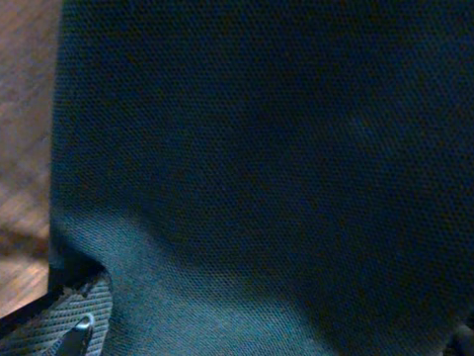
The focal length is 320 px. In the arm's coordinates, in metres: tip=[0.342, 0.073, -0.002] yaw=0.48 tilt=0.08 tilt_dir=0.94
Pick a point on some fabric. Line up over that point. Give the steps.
Fabric: pixel (319, 151)
Going straight down, the gripper lands at: (266, 294)
Offset right in the picture ≈ 0.012 m
Offset up in the picture ≈ 0.045 m
Picture right, in the arm's axes = (cos(yaw), sin(yaw)) = (cos(0.48), sin(0.48)) = (0.887, 0.462)
Picture up, in the arm's axes = (-sin(yaw), cos(yaw)) = (-0.462, 0.887)
Move = offset right × picture right + offset up × picture up = 0.012 × (0.887, 0.462) + 0.045 × (-0.462, 0.887) = (-0.010, 0.045) m
Goal = tip + move = (0.342, 0.073) + (-0.010, 0.045) = (0.332, 0.118) m
Distance to move = √((-0.010)² + 0.045²) = 0.046 m
Lined up before moving (within 0.02 m)? 0.046 ≥ 0.02, so no
